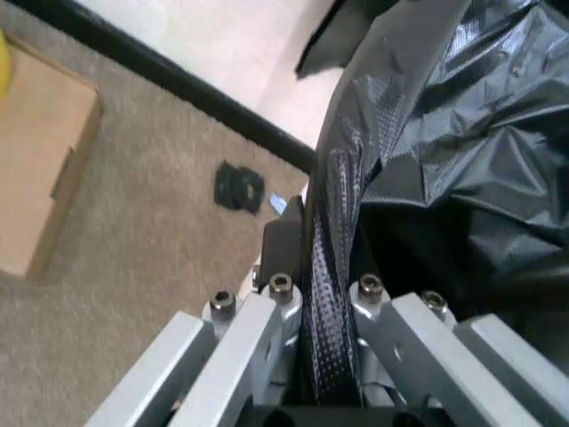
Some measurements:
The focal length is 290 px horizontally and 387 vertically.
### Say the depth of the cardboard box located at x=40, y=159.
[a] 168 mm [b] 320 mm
b

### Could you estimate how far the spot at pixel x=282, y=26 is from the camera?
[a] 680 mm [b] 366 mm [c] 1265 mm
b

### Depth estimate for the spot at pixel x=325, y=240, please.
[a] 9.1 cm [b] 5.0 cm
a

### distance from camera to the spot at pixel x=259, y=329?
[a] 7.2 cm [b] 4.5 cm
a

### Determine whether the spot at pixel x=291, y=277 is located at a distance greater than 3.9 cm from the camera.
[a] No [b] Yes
b

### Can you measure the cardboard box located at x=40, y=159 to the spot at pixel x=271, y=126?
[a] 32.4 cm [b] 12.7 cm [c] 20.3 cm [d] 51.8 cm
a

